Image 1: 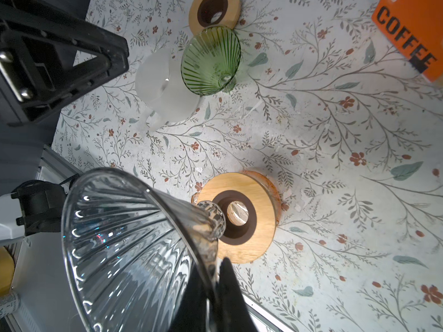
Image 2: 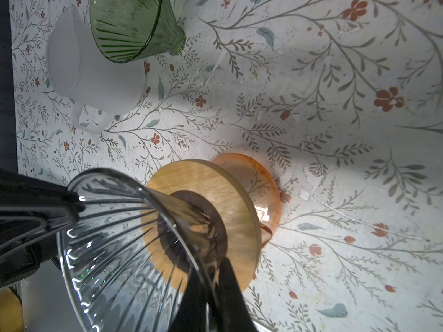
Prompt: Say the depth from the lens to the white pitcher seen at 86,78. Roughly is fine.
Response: 0.20 m

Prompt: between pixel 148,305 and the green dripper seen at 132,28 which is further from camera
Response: the green dripper seen at 132,28

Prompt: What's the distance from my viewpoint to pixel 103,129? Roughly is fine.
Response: 0.31 m

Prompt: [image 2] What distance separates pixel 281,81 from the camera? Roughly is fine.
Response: 0.19 m

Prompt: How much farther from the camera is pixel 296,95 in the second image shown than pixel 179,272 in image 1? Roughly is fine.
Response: 0.05 m

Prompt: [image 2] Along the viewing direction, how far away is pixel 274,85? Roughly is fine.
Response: 0.19 m

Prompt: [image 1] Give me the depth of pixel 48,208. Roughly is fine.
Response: 0.34 m

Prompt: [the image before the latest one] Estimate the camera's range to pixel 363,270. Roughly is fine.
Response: 0.26 m

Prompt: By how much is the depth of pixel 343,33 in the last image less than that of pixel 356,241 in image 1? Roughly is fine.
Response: 0.10 m

